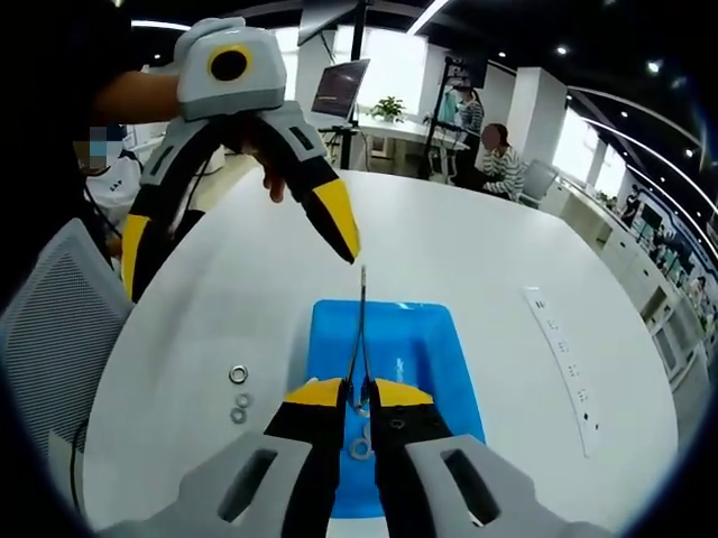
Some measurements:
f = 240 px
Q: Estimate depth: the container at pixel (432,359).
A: 21.0 cm.
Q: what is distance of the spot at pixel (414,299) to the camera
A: 28.6 cm.
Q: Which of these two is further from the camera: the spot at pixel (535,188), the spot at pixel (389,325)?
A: The spot at pixel (535,188).
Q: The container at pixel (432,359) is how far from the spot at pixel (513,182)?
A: 193.4 cm.
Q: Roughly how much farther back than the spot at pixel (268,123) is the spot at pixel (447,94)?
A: 115.7 cm.
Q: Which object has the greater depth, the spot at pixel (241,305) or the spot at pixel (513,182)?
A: The spot at pixel (513,182).
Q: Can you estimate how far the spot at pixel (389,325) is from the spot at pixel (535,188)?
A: 231.5 cm.
